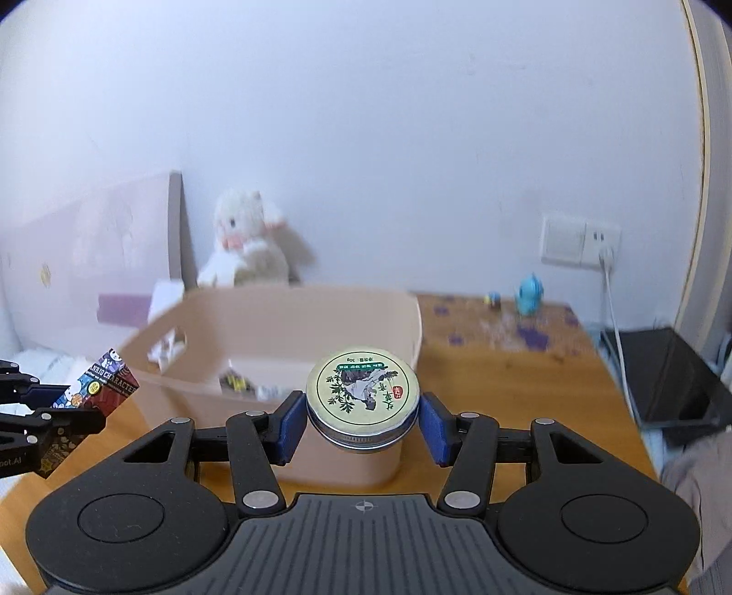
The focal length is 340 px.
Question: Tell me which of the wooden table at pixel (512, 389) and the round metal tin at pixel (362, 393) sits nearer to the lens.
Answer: The round metal tin.

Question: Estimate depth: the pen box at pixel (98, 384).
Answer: Approx. 17.9 cm.

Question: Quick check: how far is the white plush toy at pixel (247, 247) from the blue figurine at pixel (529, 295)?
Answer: Approx. 51.4 cm.

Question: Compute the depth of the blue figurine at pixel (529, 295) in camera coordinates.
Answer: Approx. 56.0 cm.

